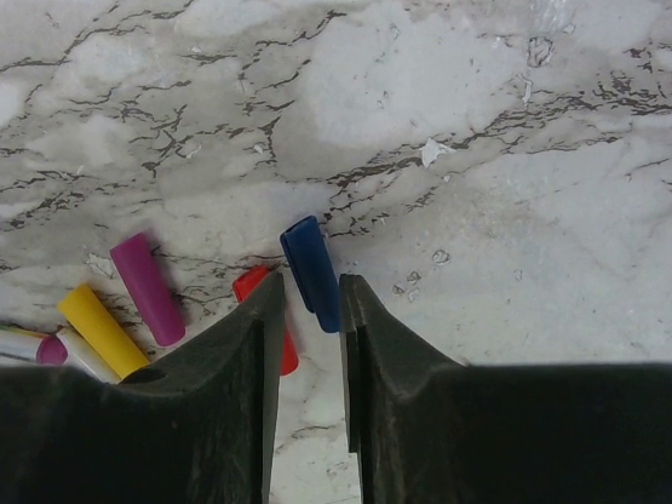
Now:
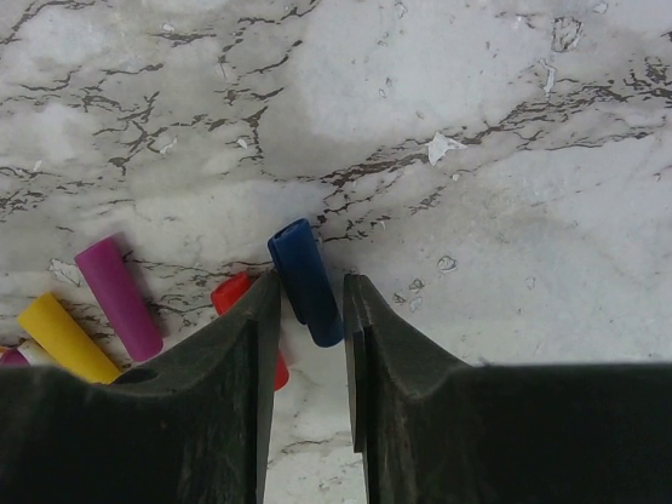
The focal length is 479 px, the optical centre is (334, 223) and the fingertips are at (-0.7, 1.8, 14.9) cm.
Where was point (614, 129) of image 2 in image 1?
[587, 134]
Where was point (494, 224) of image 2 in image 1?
[483, 221]
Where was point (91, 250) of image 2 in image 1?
[124, 244]
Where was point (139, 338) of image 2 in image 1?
[165, 326]
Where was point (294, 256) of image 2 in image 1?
[303, 250]
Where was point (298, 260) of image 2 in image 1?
[307, 254]
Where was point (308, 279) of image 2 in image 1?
[315, 269]
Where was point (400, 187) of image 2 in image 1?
[397, 187]
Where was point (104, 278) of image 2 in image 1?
[135, 270]
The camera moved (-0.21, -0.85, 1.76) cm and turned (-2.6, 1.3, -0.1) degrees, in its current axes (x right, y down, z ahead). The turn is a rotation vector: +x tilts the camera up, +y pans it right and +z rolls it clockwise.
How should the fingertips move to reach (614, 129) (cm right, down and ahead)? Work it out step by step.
Match in image 1: (587, 134)
Lens distortion: small
With the camera's turn undone = (587, 134) rotated by (2.6, -1.3, 0.1) degrees = (576, 113)
Disparity in x = 576 − 614 = -38 px
Pixels from centre = 576 − 334 = 242 px
Depth = (focal length × move right − pixels from centre × move ahead) ÷ disparity = (479 × (-0.21) − 242 × 1.76) ÷ (-38) = (-100.59 − 425.92) ÷ (-38) = -526.51 ÷ (-38) = 13.9 cm
Right of the camera ≈ 8.3 cm
Down from the camera ≈ -2.8 cm
Offset = (right, down, depth) − fingertips = (8.3, -2.8, 13.9) − (-0.7, 1.8, 14.9) = (9.0, -4.6, -1.0) cm
Between the fingers? no
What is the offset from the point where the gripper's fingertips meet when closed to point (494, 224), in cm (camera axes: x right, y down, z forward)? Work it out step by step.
Match in image 1: (483, 221)
Lens distortion: small
With the camera's turn undone = (483, 221) rotated by (2.6, -1.3, 0.1) degrees = (471, 200)
Disparity in y = 200 − 224 = -24 px
Pixels from centre = 200 − 223 = -23 px
Depth = (focal length × move down − pixels from centre × move ahead) ÷ disparity = (479 × (-0.85) − (-23) × 1.76) ÷ (-24) = (-407.15 − (-40.48)) ÷ (-24) = -366.67 ÷ (-24) = 15.3 cm
Right of the camera = (x − centre x) × depth ÷ focal length = (494 − 334) × 15.3 ÷ 479 = 5.1 cm
Down from the camera = (y − centre y) × depth ÷ focal length = (224 − 223) × 15.3 ÷ 479 = 0.0 cm
Offset = (right, down, depth) − fingertips = (5.1, 0.0, 15.3) − (-0.7, 1.8, 14.9) = (5.8, -1.8, 0.4) cm
Between the fingers? no
